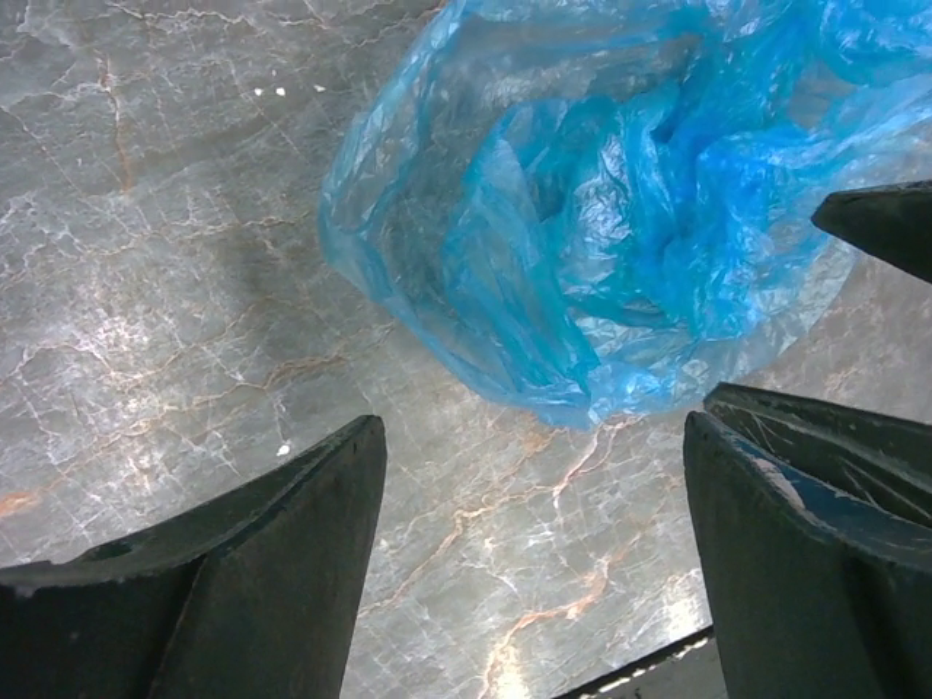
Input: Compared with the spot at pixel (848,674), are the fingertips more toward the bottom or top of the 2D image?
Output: Top.
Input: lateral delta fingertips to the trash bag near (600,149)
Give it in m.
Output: Right 0.027 m.
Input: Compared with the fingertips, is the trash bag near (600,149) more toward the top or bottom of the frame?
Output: Top.
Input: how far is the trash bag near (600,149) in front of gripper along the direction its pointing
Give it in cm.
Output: Around 14.3 cm.
